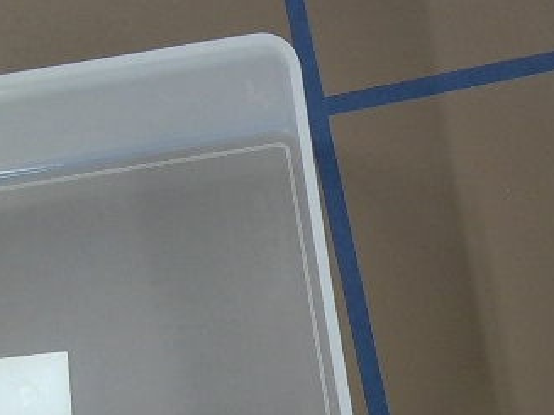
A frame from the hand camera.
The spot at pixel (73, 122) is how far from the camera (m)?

0.367 meters

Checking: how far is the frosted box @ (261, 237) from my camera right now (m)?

0.393 meters

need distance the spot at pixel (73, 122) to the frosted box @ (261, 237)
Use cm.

10.0 centimeters

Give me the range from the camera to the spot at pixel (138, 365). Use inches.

15.3 inches

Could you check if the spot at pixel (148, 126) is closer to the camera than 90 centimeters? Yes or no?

Yes

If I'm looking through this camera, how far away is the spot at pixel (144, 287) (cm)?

39.6 centimeters

